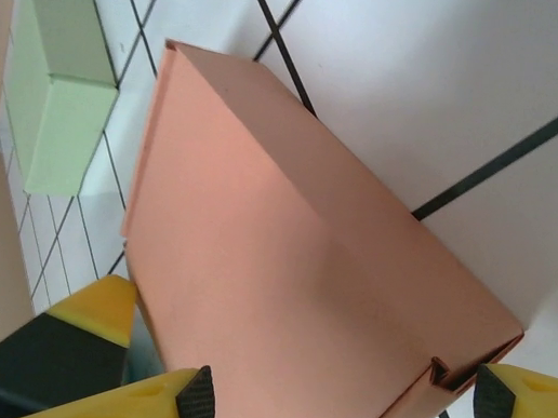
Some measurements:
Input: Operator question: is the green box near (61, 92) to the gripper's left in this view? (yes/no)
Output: Yes
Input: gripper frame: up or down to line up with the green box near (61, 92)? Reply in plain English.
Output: For pointing at the green box near (61, 92), the required vertical shift in the gripper frame is up.
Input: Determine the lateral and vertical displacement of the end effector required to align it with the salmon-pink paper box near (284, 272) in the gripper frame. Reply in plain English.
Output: You point straight at the salmon-pink paper box near (284, 272) after moving 1.6 cm left and 0.7 cm up.
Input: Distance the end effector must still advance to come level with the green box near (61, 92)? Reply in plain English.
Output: Along the tool axis, the green box near (61, 92) sits beyond the tool tip by 22.7 cm.
